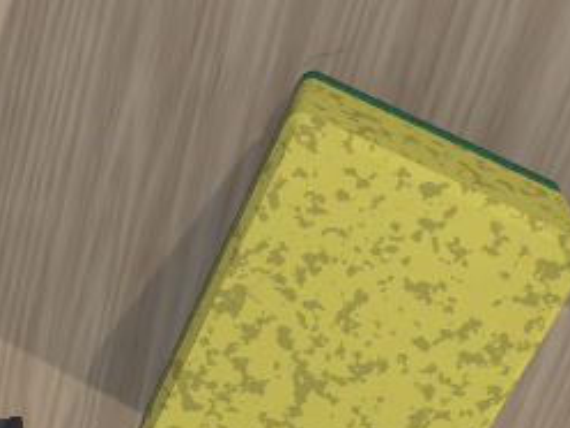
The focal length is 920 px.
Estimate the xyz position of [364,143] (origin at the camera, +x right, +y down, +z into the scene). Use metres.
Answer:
(0.014, -0.012, 0.160)

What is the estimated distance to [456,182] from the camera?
162 millimetres

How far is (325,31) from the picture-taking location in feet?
0.613

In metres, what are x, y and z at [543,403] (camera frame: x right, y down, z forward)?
(0.061, 0.045, 0.215)

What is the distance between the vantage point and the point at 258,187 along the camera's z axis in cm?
16.5

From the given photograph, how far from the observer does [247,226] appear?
0.549 feet

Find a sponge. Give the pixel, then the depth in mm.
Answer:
(350, 339), 173 mm

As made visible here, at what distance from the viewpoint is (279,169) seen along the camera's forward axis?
0.162 metres

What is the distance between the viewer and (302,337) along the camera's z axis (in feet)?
0.571

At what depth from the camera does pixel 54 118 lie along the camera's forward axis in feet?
0.655

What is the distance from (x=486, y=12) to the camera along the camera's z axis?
18.2cm
